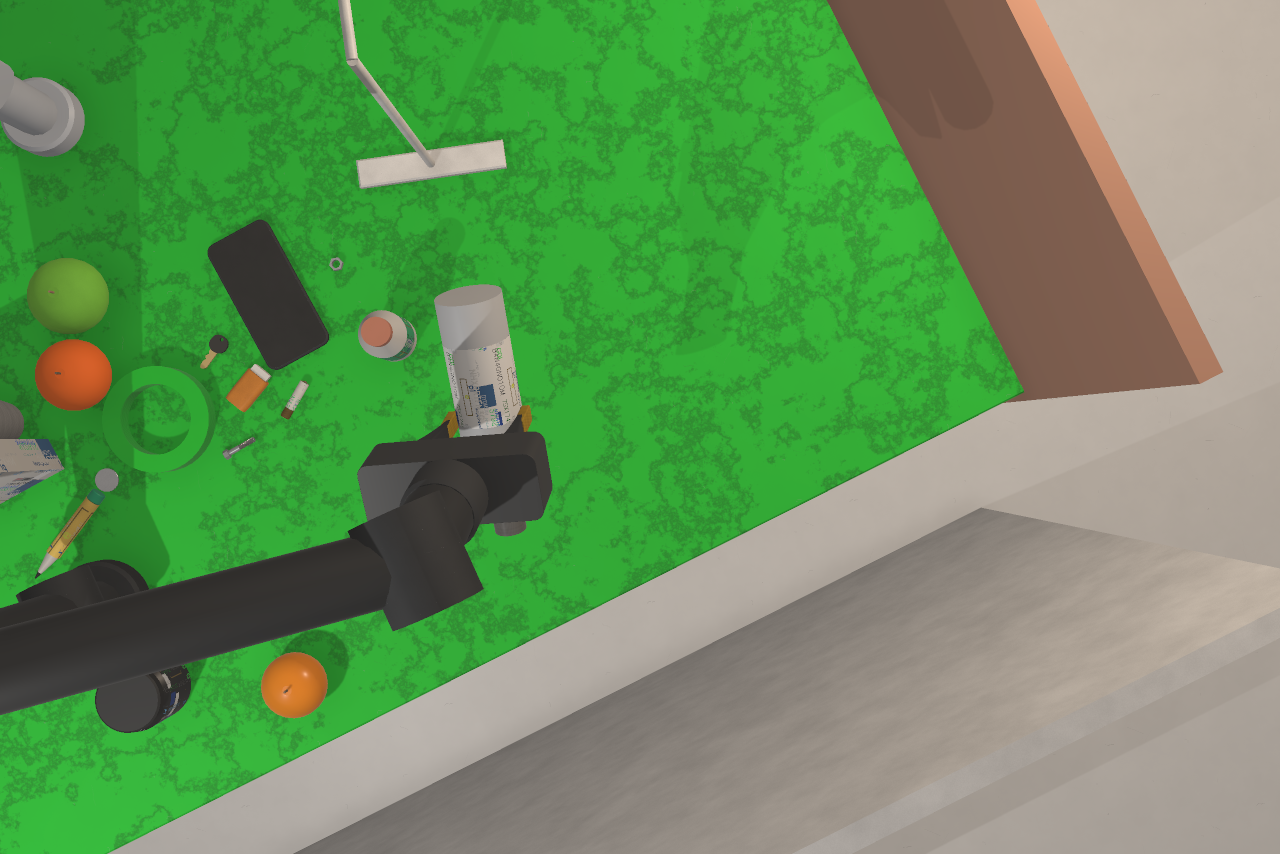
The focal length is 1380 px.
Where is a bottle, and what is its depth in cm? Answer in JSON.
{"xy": [480, 365], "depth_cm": 120.8}
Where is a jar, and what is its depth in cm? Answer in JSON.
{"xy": [143, 700], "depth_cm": 140.7}
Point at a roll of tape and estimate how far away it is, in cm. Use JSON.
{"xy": [122, 406], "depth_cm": 148.1}
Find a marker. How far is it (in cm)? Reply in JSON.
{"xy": [71, 529], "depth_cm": 148.8}
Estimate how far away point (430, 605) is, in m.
0.97
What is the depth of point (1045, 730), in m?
1.03
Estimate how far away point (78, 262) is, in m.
1.46
